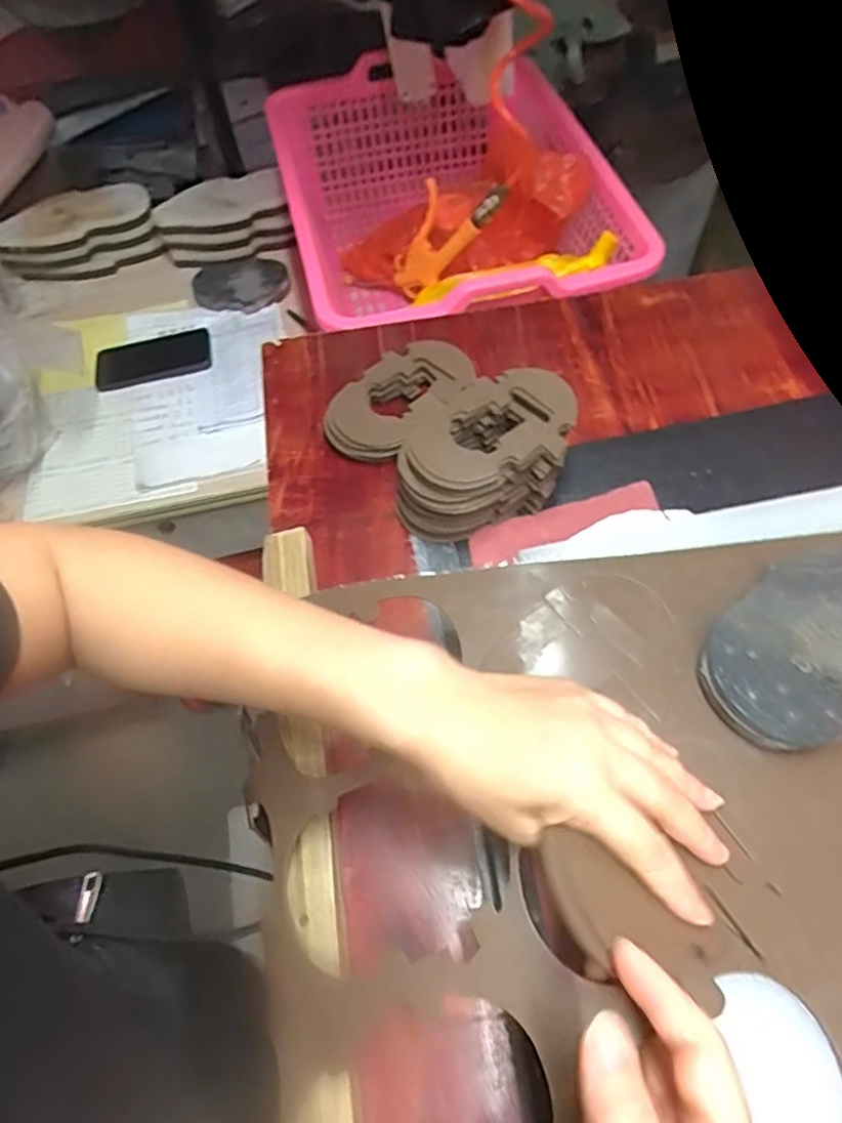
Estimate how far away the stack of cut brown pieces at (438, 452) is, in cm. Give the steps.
Endpoints: (324, 418), (578, 418)
Physical size ≈ 19.5 cm
Size in pixels = 578 − 324 = 254 px
Focal length ≈ 660 px
Depth = focal length × physical size ÷ size in pixels = 660 × 19.5 ÷ 254 = 50.7 cm
